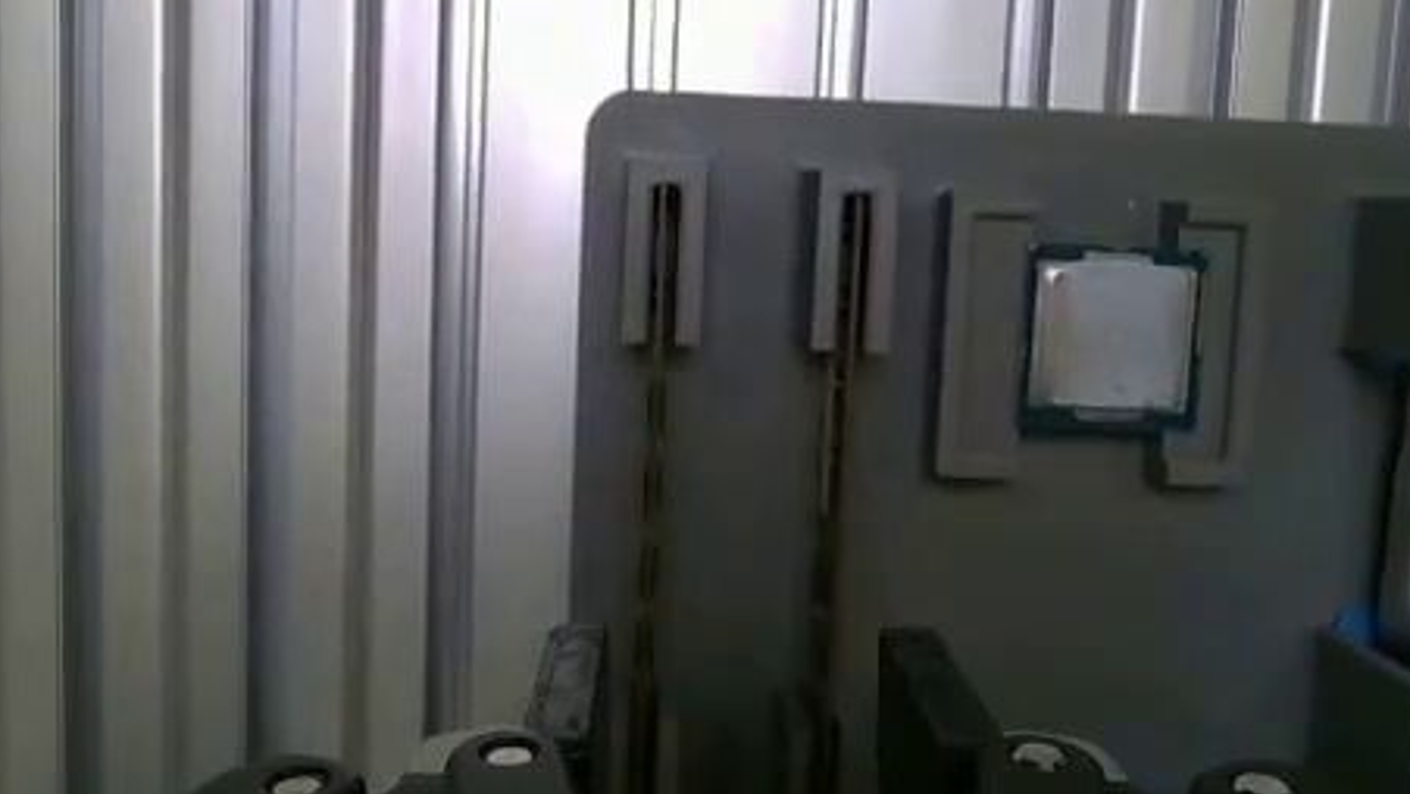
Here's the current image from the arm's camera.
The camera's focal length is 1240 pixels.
Please check if the small square processor's width goes beyond 20 millimetres. Answer yes or no. yes
How far off is the small square processor from whoever took this picture? approx. 241 millimetres
